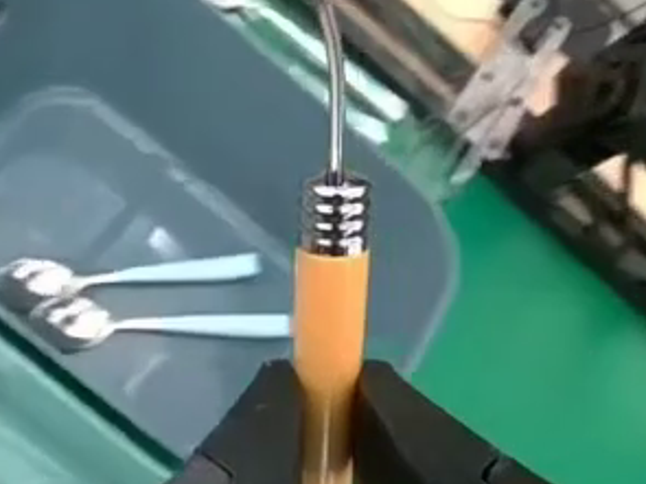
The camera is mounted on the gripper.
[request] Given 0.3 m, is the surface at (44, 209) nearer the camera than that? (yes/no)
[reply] No
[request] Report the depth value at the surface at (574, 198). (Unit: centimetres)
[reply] 60.3
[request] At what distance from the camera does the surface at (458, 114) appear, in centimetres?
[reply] 57.1
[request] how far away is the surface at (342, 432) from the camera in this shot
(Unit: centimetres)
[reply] 9.8
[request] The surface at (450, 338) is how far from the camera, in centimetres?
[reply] 51.0
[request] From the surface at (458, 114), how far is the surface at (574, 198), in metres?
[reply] 0.123
